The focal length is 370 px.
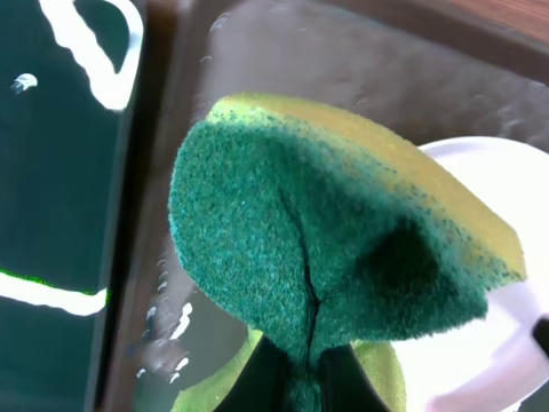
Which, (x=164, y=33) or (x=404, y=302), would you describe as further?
(x=164, y=33)

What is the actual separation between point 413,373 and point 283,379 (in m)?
0.207

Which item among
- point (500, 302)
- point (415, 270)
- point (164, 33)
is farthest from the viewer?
point (500, 302)

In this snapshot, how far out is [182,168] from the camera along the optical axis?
0.275 feet

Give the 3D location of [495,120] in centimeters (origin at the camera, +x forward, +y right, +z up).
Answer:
(19.4, 12.2, 4.7)

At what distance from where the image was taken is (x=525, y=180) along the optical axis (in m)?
0.207

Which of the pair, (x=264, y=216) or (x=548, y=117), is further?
(x=548, y=117)

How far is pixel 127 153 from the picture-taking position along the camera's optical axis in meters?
0.192

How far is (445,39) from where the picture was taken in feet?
0.592

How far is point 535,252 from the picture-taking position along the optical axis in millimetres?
219

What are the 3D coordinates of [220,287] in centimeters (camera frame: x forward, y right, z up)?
(8.3, -1.2, -1.8)

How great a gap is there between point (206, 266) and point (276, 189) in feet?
0.077

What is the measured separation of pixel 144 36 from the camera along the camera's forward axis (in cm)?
17.8

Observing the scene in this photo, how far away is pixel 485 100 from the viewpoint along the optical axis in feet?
0.625

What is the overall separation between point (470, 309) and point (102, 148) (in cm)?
18.0

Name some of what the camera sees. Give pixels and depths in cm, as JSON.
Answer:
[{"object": "green-and-yellow sponge", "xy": [328, 239], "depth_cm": 7.5}]

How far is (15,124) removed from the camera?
0.611 feet

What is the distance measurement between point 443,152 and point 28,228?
0.222 metres
